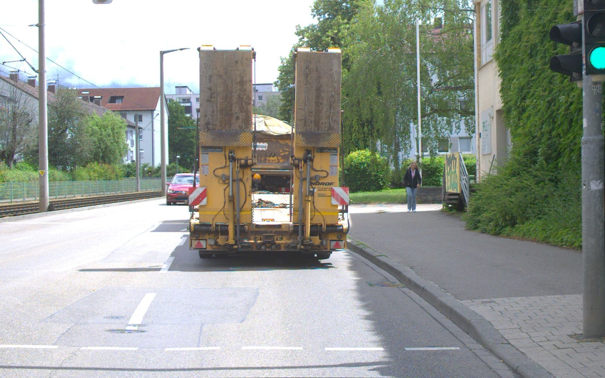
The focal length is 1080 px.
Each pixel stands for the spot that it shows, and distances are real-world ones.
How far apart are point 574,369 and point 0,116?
221 ft

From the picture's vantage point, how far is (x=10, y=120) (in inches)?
2875

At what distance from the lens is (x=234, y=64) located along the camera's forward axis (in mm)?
16517

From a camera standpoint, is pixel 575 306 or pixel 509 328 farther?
pixel 575 306

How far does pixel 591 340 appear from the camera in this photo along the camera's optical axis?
30.7 ft

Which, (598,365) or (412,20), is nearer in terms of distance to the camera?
(598,365)

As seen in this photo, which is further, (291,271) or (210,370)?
(291,271)

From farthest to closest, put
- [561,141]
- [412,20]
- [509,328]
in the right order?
[412,20] > [561,141] > [509,328]

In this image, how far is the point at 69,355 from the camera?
30.7ft

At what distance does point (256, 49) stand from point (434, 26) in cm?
3313

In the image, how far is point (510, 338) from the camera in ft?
31.9

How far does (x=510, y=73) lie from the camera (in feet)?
100

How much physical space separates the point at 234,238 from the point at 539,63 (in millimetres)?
11594

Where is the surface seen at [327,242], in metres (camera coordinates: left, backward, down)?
(-0.42, -16.89, 0.89)

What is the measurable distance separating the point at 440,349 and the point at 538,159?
1413cm

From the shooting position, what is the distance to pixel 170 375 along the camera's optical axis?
27.6ft

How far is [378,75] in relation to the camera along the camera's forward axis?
49250 millimetres

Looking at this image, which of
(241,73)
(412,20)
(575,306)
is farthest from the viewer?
(412,20)

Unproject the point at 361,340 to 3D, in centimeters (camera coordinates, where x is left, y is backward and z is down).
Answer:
(-58, -1020, 146)

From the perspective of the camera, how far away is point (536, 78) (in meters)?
25.7

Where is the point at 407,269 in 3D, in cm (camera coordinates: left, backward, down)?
(-164, -1645, 127)

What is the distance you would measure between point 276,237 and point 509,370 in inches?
338

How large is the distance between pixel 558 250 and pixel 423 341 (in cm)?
900
